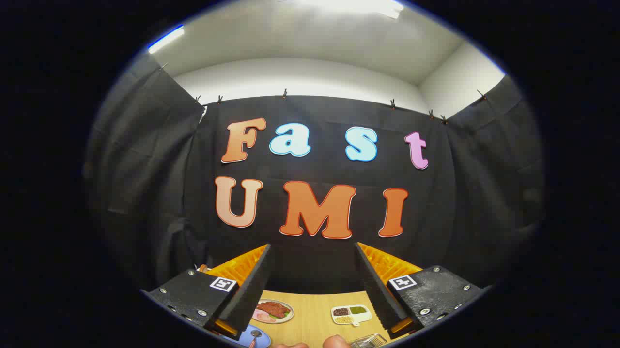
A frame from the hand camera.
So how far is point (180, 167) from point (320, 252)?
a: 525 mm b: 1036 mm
b: 1036 mm
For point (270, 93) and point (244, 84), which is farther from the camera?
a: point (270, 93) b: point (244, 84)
b: point (244, 84)
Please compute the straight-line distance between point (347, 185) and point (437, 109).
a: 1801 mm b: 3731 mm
a: 1801 mm
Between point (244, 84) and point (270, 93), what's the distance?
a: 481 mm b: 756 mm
b: 756 mm
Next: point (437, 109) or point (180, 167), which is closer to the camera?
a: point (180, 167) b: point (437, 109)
a: point (180, 167)
